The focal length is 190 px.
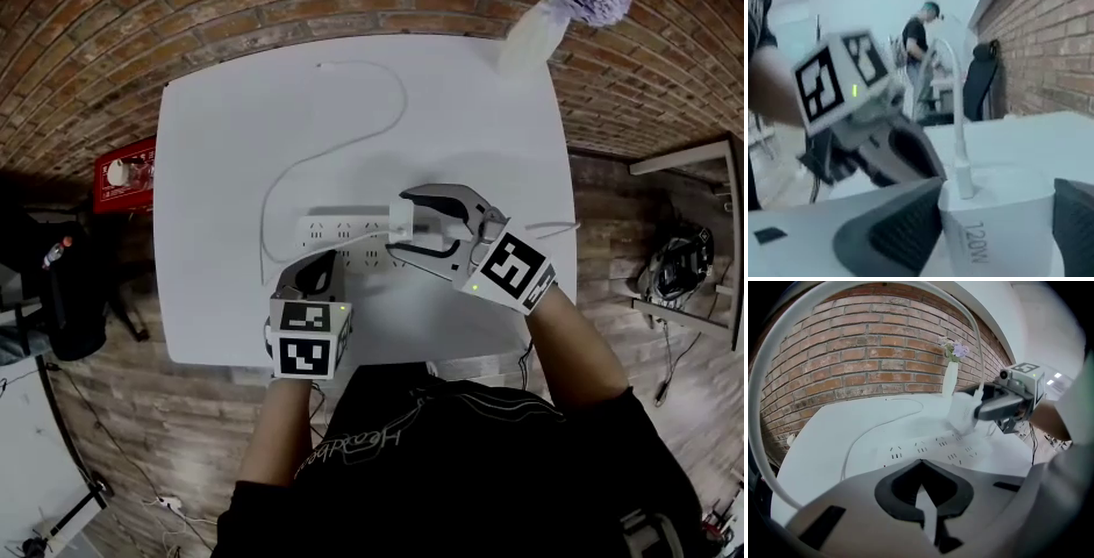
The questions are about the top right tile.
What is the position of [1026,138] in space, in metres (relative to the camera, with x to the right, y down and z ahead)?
(0.236, 0.009, 0.406)

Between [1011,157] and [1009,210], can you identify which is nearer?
[1009,210]

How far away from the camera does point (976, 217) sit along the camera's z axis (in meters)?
0.085

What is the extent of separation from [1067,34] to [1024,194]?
660mm

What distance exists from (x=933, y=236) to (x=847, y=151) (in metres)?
0.128

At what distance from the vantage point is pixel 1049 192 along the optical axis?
0.076m

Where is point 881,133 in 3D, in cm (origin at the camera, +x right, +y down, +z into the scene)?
(-4.0, -0.5, 20.9)

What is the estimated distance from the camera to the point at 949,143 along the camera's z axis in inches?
18.01

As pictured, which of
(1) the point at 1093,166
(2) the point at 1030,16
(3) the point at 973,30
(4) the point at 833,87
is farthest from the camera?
(3) the point at 973,30

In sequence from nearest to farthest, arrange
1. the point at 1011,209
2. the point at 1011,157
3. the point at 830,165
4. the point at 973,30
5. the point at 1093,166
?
1. the point at 1011,209
2. the point at 830,165
3. the point at 1093,166
4. the point at 1011,157
5. the point at 973,30

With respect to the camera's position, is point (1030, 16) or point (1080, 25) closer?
point (1080, 25)

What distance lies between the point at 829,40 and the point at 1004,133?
0.423 metres

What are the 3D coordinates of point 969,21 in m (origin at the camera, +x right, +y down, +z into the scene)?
(0.508, -1.382, 1.994)

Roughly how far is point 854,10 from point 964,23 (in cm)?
171.2

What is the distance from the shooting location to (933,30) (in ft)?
8.452

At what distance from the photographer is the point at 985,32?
72.76 inches

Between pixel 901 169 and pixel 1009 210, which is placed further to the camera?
pixel 901 169

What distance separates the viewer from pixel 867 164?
0.640 ft

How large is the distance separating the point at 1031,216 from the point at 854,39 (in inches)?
7.77

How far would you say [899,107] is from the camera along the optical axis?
23.3 centimetres

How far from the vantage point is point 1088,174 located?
0.233 meters

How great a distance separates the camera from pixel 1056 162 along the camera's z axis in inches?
11.38

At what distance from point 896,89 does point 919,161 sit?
88 millimetres
